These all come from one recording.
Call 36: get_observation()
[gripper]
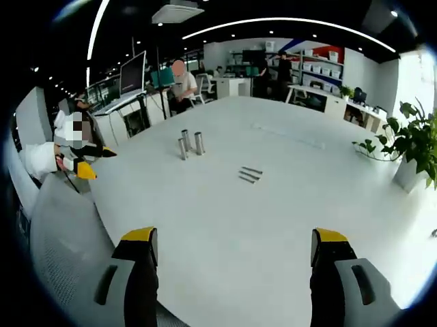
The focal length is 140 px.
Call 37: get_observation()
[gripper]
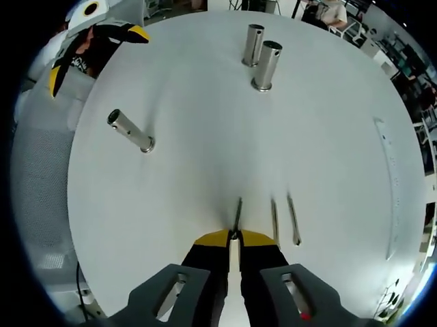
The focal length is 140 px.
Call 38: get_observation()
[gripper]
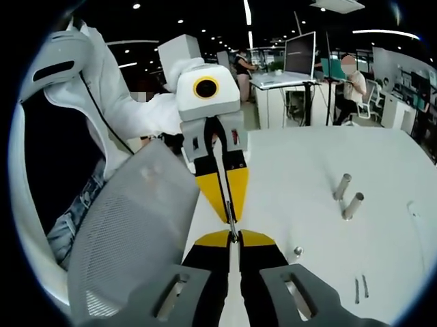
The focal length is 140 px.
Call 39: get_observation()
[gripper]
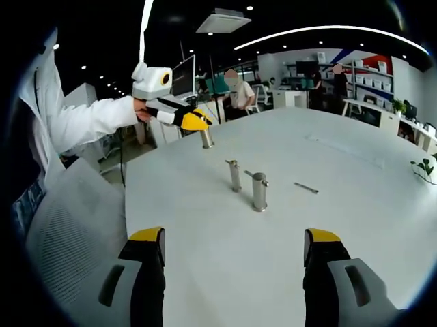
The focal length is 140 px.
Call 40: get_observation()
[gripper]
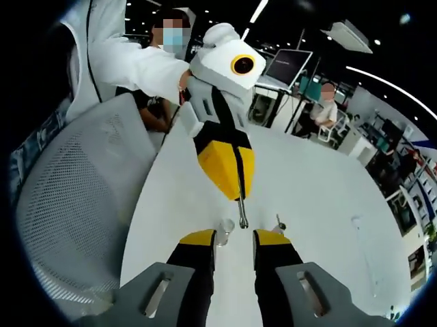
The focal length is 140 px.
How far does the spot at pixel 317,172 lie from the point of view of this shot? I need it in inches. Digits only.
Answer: 17.4
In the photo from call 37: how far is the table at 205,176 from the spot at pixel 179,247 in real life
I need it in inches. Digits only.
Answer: 2.9
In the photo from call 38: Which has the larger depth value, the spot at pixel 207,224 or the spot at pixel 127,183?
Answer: spot at pixel 207,224
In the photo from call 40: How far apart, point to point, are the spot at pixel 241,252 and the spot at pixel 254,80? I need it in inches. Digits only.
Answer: 9.9
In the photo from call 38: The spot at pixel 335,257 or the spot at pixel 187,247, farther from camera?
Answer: spot at pixel 187,247
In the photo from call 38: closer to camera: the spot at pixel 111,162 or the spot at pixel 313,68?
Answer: spot at pixel 111,162
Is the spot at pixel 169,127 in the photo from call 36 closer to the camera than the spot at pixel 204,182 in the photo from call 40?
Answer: No
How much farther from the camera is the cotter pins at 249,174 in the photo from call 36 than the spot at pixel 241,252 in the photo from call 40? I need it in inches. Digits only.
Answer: 5.1
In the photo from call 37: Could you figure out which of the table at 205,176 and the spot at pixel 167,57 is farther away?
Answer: spot at pixel 167,57
